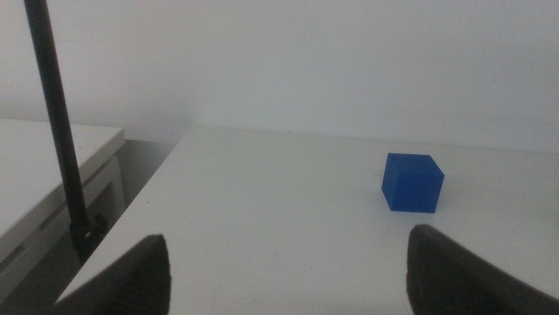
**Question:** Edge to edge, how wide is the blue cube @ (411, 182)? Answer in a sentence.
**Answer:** The blue cube @ (411, 182) is approximately 6.9 cm in width.

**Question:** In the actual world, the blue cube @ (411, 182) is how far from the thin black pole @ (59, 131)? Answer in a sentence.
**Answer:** The blue cube @ (411, 182) and the thin black pole @ (59, 131) are 39.5 cm apart.

